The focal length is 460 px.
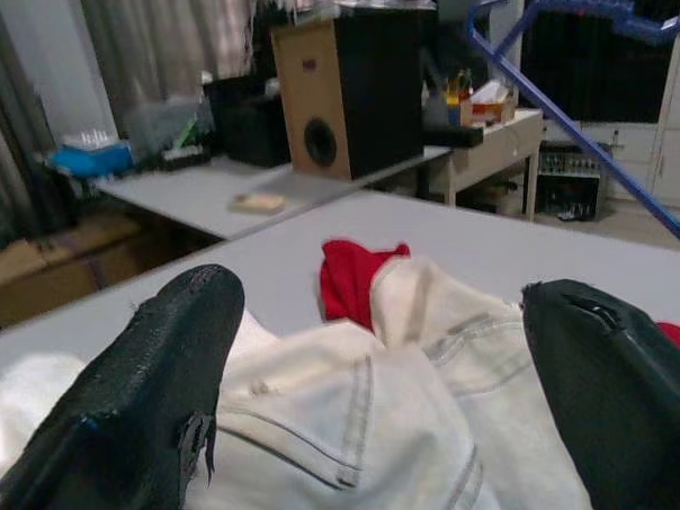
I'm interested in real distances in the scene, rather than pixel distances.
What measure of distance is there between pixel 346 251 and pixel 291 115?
1.959ft

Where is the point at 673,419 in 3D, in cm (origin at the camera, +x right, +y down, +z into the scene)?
(4.6, 2.3, 6.1)

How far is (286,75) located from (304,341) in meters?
0.799

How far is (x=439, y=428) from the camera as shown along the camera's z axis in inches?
9.31

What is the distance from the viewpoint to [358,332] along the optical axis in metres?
0.416

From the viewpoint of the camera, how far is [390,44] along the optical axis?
0.961m

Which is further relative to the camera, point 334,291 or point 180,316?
point 334,291

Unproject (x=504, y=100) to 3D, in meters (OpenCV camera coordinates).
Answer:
(0.468, -0.438, 1.280)

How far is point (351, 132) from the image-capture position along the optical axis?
959 millimetres

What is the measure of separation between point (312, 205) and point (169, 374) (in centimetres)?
84.0

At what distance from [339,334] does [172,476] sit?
34.6 cm

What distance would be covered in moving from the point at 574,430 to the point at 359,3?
1.089 m

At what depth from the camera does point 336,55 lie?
0.895 m

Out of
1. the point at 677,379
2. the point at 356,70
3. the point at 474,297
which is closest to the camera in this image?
the point at 677,379

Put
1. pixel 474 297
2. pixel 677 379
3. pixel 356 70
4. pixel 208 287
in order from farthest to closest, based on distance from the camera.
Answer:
pixel 356 70 > pixel 474 297 > pixel 208 287 > pixel 677 379

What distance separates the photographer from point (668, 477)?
0.062 m

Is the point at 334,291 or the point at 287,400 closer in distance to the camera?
the point at 287,400

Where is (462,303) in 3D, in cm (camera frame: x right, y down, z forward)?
(9.4, 3.8, 34.9)

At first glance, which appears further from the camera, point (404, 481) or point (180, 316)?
point (404, 481)

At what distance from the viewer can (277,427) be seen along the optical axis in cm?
22.0

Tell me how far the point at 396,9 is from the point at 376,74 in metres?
0.191

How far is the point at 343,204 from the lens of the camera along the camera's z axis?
885 mm

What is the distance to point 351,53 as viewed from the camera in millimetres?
906
